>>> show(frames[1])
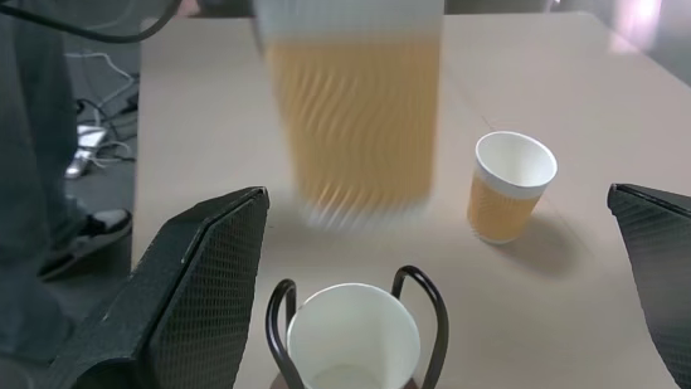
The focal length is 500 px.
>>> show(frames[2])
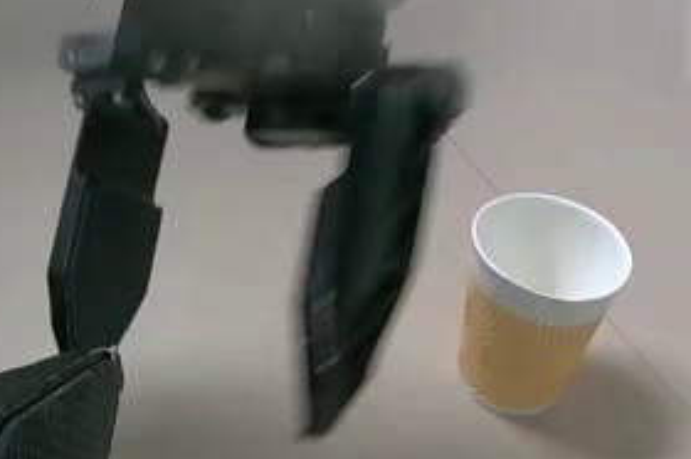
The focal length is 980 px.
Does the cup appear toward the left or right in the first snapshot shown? Right.
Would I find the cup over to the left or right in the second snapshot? Right.
